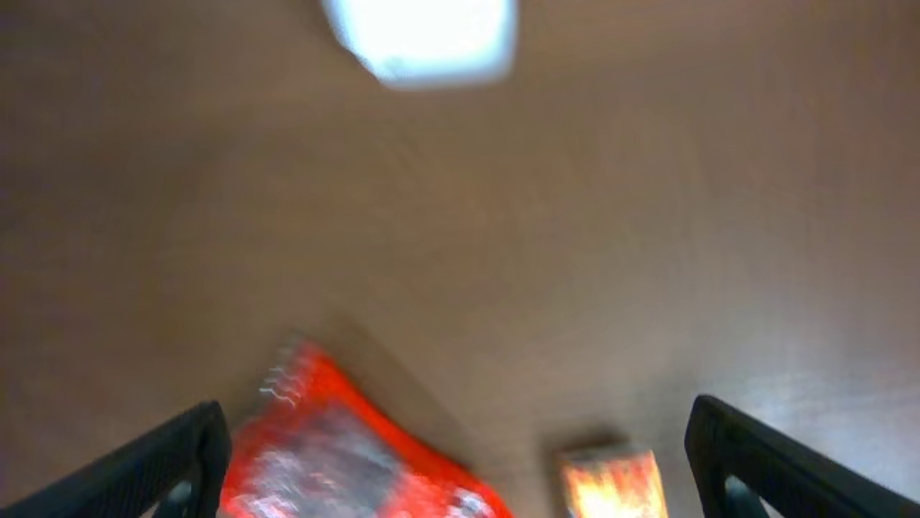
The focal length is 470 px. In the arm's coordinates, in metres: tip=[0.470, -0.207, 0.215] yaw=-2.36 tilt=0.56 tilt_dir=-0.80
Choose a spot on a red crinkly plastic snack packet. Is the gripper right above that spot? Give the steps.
Red crinkly plastic snack packet: pixel (327, 461)
Spot straight below the gripper: (455, 345)
Error right in the image ~ -0.074 m
Error up in the image ~ -0.065 m
Image right, in the arm's axes = (cos(yaw), sin(yaw)) = (cos(-2.36), sin(-2.36)) = (-0.710, -0.704)
Image up, in the arm's axes = (-sin(yaw), cos(yaw)) = (0.704, -0.710)
Move = error right * image right + error up * image up = -0.074 * (-0.710, -0.704) + (-0.065) * (0.704, -0.710) = (0.007, 0.098) m
New position = tip + move = (0.470, -0.207) + (0.007, 0.098) = (0.477, -0.109) m
Length of the move = sqrt(0.007**2 + 0.098**2) = 0.098 m
Lined up (within 0.02 m)? 0.098 >= 0.02, so no
